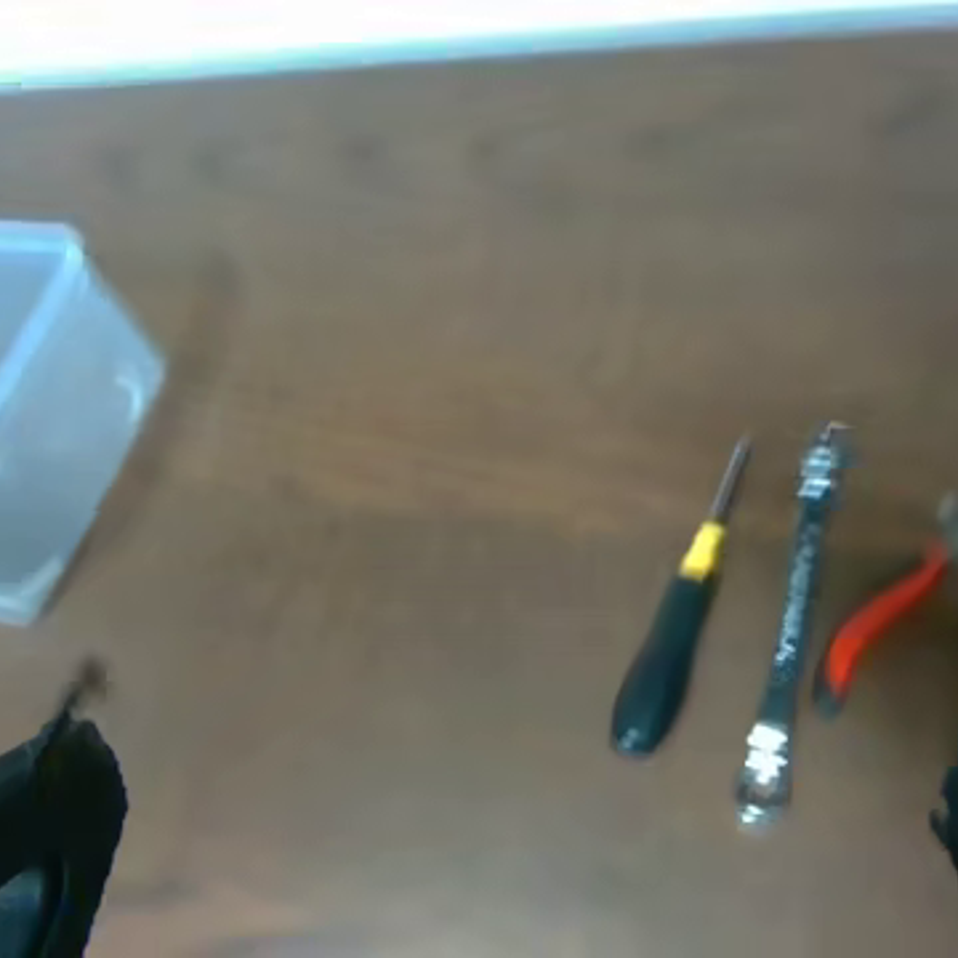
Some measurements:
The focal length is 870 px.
Is the gripper more to the left than the screwdriver is? True or false?
Answer:
True.
Is the gripper more to the left than the tools is? True or false?
Answer:
True.
i need the depth for the tools
Measure in millimetres.
Answer:
About 349 mm from the camera.
Range to the screwdriver, in millimetres?
Answer:
It's roughly 340 mm from the lens.
